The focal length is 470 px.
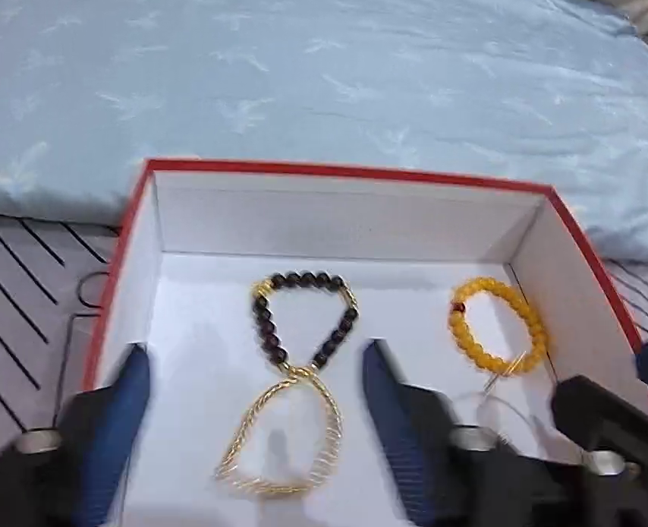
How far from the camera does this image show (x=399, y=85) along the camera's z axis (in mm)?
378

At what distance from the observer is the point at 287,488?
181 mm

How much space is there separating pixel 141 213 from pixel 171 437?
4.03 inches

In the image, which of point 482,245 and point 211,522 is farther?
point 482,245

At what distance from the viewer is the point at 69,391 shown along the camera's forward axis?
0.188 meters

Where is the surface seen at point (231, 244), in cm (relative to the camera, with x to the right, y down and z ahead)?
(-5.2, -1.1, 25.6)

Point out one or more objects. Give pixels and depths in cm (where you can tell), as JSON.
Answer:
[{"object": "yellow bead bracelet", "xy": [496, 335]}, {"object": "pale blue pillow", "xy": [329, 61], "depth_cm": 38.8}]

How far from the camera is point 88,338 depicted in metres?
0.208

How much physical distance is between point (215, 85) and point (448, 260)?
0.687ft

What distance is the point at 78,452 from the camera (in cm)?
7.1

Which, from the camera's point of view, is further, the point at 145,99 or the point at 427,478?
the point at 145,99

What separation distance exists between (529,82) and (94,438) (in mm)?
525

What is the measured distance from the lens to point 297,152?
0.930 ft

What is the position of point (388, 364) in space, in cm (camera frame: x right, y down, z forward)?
(1.6, 2.4, 11.1)

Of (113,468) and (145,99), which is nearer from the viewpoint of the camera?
(113,468)

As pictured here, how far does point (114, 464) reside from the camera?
0.259 ft

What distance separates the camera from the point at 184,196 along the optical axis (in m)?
0.228

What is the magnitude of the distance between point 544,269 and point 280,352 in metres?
0.164
